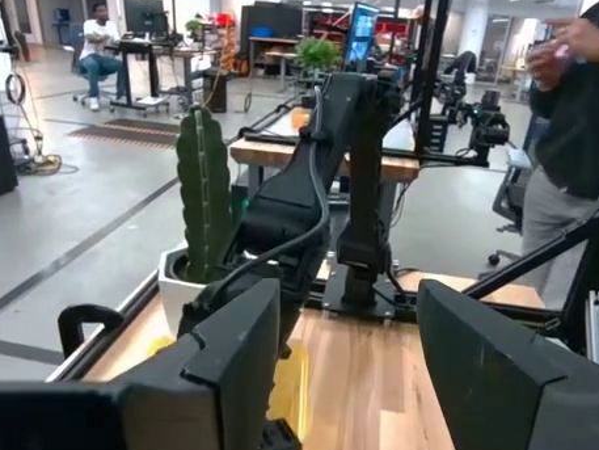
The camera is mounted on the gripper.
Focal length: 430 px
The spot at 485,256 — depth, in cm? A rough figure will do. About 277 cm.
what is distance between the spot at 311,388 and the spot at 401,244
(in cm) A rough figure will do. About 239 cm.
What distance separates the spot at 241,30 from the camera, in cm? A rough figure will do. About 536 cm.
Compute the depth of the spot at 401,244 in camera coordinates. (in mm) About 2877 mm.
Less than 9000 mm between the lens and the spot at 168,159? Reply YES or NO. YES.
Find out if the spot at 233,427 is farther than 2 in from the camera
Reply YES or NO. YES.
